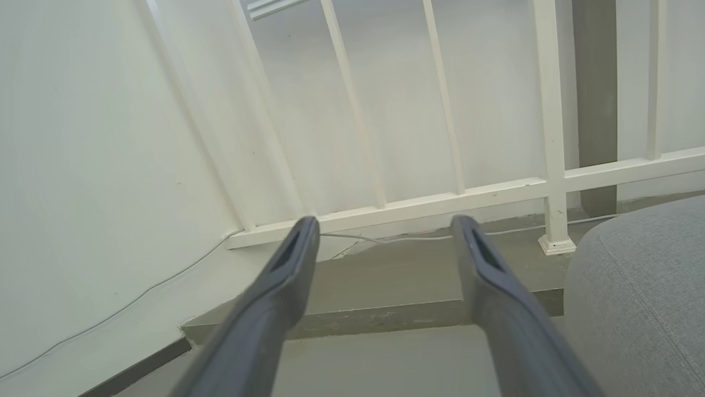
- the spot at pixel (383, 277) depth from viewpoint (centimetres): 86.5
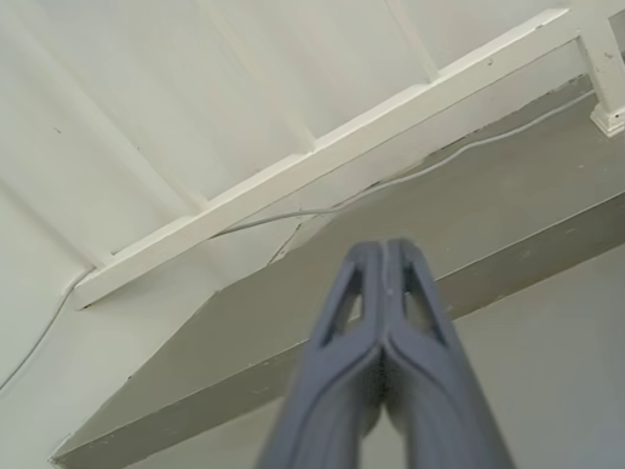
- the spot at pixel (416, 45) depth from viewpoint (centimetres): 71.7
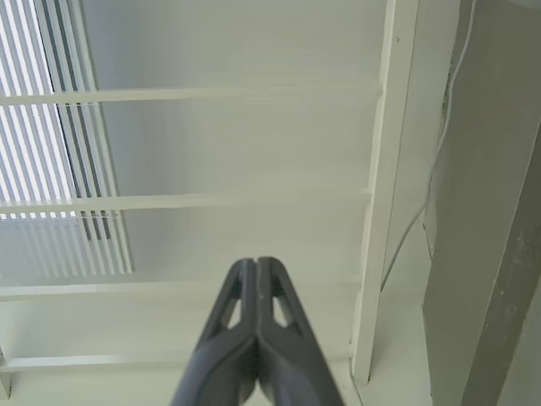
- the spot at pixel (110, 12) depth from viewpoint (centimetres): 87.8
